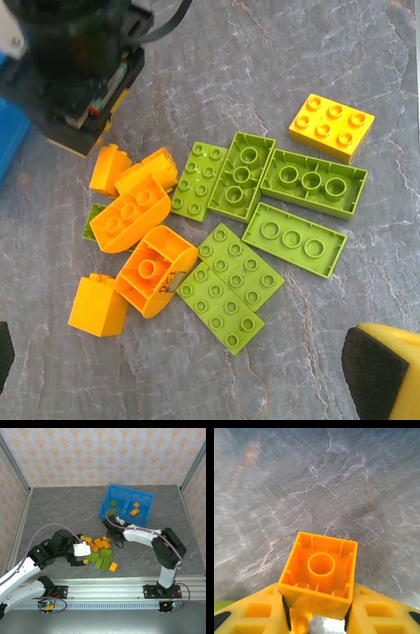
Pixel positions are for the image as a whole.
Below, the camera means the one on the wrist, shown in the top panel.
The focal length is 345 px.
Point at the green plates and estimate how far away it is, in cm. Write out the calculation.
Position in the image: (247, 280)
Edge pixels: (207, 238), (270, 296)
Apparent size = sqrt((270 - 207)^2 + (296 - 238)^2) = 86 px
Actual size: about 6.2 cm
Distance from the camera = focal length * actual size / apparent size = 345 * 6.2 / 86 = 24.9 cm
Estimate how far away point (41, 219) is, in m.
0.347
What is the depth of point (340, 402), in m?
0.217
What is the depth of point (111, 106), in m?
0.229
